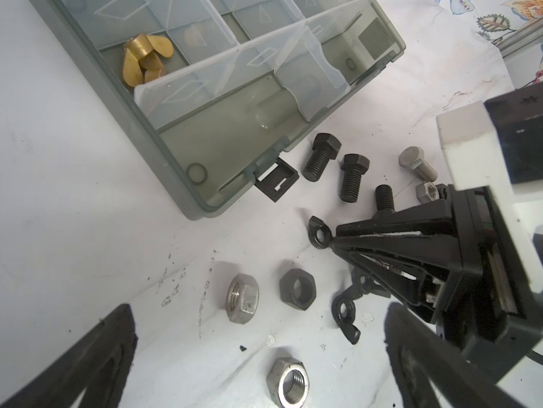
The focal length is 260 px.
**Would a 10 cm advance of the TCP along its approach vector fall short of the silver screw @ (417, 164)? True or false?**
True

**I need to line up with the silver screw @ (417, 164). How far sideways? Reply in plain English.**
Should be 18.4 cm right.

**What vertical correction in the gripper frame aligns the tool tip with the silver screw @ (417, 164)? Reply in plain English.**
The TCP, moving up or down in the end effector's frame to center on the silver screw @ (417, 164), needs to go 3.7 cm down.

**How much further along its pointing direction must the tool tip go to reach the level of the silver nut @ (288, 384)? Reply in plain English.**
Close to 2.9 cm.

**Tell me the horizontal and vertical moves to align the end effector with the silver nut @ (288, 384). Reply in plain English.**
Needs 1.9 cm right and 10.0 cm down to point at the silver nut @ (288, 384).

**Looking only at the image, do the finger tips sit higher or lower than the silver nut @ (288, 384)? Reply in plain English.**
In the image, the finger tips appear higher than the silver nut @ (288, 384).

